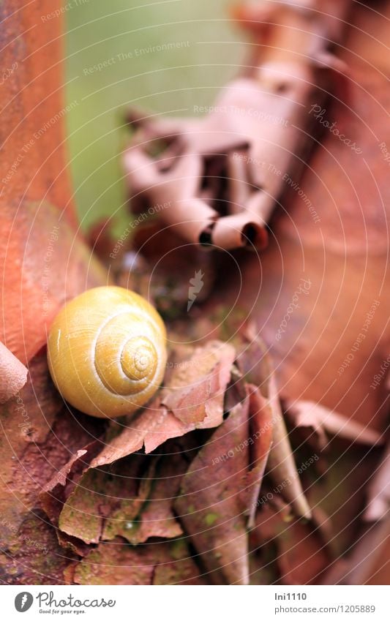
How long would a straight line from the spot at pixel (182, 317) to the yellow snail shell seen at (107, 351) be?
0.03 meters
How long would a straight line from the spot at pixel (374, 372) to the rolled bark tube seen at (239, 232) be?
0.04 meters
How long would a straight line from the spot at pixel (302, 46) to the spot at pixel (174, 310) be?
0.06 meters
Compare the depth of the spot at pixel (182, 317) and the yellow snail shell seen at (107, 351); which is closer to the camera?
the yellow snail shell seen at (107, 351)
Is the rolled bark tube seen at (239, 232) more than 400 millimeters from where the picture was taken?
no
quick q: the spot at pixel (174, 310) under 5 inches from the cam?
no
